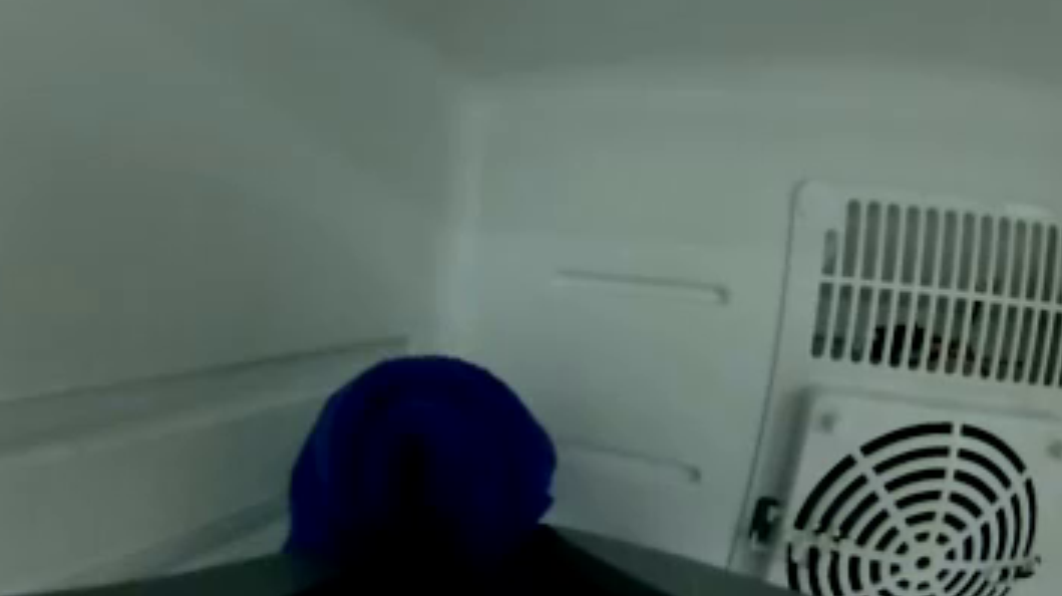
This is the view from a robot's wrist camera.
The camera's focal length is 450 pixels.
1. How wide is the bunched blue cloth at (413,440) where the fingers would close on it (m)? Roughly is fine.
approx. 0.04 m
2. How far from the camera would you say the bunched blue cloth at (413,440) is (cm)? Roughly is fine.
approx. 10 cm
